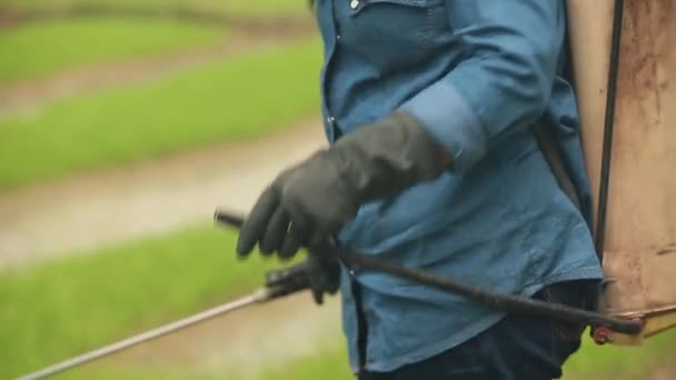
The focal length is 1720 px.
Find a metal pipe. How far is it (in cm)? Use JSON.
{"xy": [467, 290], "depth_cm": 210.2}
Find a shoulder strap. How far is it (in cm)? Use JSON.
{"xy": [556, 161], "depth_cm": 214.9}
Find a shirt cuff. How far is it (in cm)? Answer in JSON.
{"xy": [450, 123], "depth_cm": 197.7}
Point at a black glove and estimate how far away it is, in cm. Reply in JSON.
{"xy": [341, 186], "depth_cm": 197.7}
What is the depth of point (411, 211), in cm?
214.7
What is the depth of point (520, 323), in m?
2.153
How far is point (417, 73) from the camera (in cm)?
210.1
